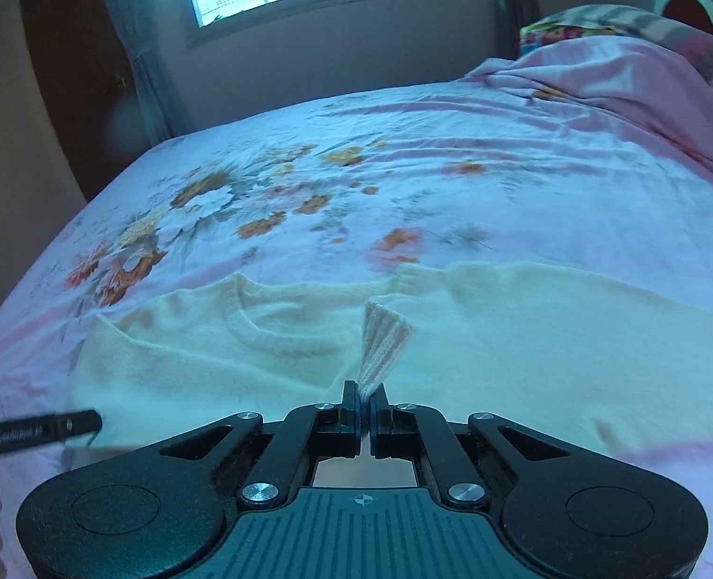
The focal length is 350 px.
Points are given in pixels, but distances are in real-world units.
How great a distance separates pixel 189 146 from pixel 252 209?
27.48 inches

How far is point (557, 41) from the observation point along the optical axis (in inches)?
23.47

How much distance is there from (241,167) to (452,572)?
665 millimetres

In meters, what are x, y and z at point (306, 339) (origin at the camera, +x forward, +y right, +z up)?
(0.256, -0.037, -0.037)

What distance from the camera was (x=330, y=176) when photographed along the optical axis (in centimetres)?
47.6

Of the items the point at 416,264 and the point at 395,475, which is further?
the point at 416,264

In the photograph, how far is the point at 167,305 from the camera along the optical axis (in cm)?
31.7

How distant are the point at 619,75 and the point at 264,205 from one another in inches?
26.93

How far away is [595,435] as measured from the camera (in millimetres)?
152

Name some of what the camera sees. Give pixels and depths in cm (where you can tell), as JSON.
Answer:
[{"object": "ribbed cuff", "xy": [385, 344]}, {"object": "collar", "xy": [279, 334], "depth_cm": 26.3}]

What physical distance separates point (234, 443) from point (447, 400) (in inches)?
5.95

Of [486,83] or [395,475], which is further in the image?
[486,83]

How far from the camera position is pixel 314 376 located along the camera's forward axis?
23.0 centimetres

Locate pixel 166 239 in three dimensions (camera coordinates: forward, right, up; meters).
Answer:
(0.447, -0.271, 0.074)

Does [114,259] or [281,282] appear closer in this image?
[281,282]

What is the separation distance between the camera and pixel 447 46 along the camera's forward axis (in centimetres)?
138.5

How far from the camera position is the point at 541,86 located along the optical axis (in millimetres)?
614

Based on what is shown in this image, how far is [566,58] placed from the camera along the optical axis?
1.820 feet
